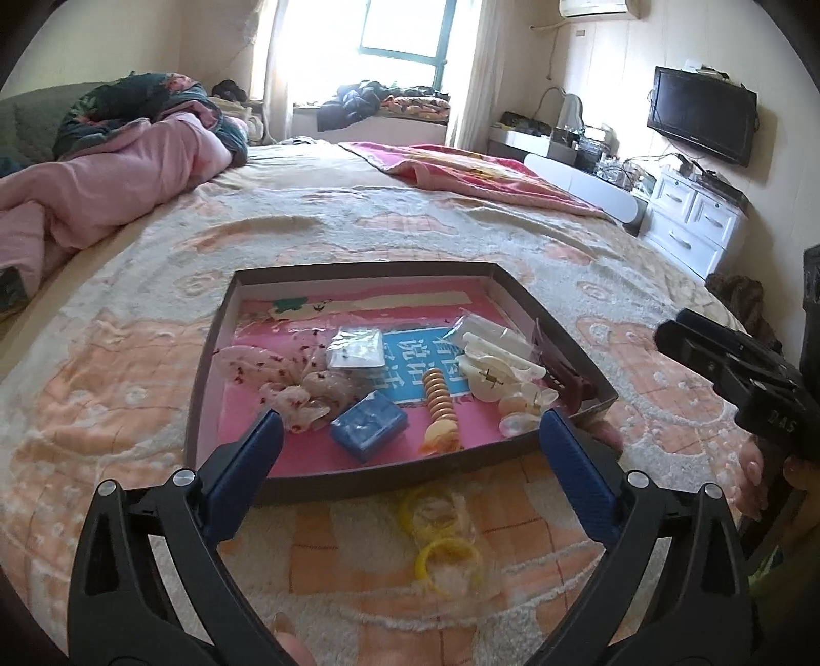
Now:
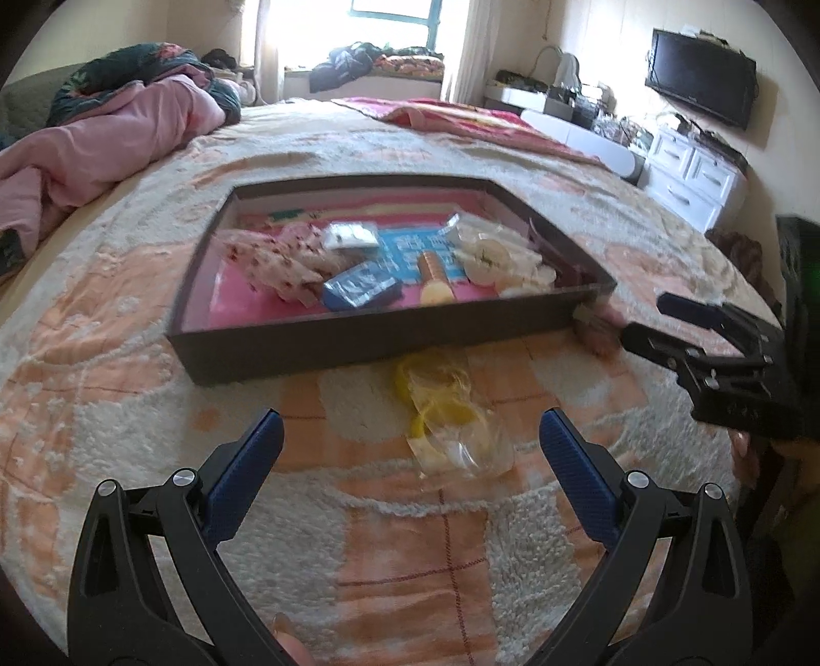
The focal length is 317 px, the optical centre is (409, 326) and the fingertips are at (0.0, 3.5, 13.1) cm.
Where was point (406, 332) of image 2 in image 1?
[411, 475]
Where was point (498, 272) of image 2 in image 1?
[502, 391]
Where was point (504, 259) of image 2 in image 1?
[508, 379]
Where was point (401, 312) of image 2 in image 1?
[407, 464]
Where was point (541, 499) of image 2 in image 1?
[523, 613]
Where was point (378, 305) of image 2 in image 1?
[384, 443]
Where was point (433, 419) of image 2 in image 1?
[433, 560]
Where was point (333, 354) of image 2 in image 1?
[343, 492]
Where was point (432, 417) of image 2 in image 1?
[433, 558]
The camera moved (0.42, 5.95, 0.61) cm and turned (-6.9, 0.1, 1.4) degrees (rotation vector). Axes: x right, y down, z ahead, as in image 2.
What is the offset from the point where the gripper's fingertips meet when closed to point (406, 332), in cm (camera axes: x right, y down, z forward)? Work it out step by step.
In image 1: (411, 475)
Lens distortion: too large to triangulate
Estimated depth ≈ 16.4 cm
Right of the camera = (x - centre x) × depth / focal length = (406 - 409) × 16.4 / 317 = -0.2 cm
Down from the camera = (y - centre y) × depth / focal length = (332 - 326) × 16.4 / 317 = 0.3 cm
Offset = (right, down, depth) - fingertips = (-0.2, 0.3, 16.4) - (0.0, 3.5, 13.1) = (-0.2, -3.2, 3.3) cm
Between the fingers? no
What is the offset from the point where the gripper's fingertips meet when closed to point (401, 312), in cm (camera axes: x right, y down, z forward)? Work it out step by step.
In image 1: (407, 464)
Lens distortion: too large to triangulate
Estimated depth ≈ 15.3 cm
Right of the camera = (x - centre x) × depth / focal length = (401 - 409) × 15.3 / 317 = -0.4 cm
Down from the camera = (y - centre y) × depth / focal length = (312 - 326) × 15.3 / 317 = -0.7 cm
Offset = (right, down, depth) - fingertips = (-0.4, -0.7, 15.3) - (0.0, 3.5, 13.1) = (-0.4, -4.2, 2.2) cm
Between the fingers? no
